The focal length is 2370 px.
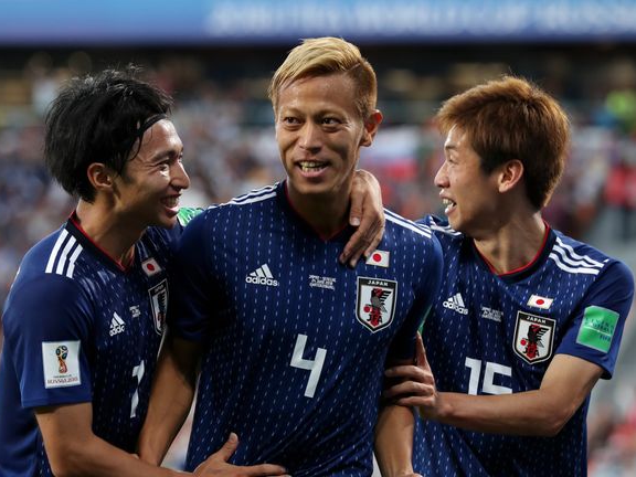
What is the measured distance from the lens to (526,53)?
42052 mm

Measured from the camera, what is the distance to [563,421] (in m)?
8.04

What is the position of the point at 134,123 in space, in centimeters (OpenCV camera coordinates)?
(-56, -35, 728)

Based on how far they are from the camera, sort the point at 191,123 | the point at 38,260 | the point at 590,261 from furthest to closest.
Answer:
the point at 191,123 > the point at 590,261 > the point at 38,260

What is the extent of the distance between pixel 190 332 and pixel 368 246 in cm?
61

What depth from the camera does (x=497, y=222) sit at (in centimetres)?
842

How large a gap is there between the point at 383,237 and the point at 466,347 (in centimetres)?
106

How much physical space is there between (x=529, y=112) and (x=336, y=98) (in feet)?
4.98

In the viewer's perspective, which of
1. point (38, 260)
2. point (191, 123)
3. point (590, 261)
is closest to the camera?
point (38, 260)

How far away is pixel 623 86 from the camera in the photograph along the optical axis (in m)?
37.4

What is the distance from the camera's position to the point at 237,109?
40.5 m

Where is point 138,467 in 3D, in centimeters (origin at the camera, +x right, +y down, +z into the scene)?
(-53, 67, 694)

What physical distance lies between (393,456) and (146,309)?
2.98 feet

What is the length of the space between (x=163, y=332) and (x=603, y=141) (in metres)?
26.4

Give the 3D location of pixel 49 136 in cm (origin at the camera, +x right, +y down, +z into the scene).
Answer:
(-83, -32, 733)

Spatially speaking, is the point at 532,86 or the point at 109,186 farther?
the point at 532,86

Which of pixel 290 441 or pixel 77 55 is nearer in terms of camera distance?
pixel 290 441

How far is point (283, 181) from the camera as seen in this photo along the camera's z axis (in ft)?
24.9

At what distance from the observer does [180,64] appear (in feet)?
147

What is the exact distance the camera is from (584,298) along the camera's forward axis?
8255mm

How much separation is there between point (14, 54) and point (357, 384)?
1565 inches

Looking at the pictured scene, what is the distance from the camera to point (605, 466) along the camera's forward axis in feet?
72.1
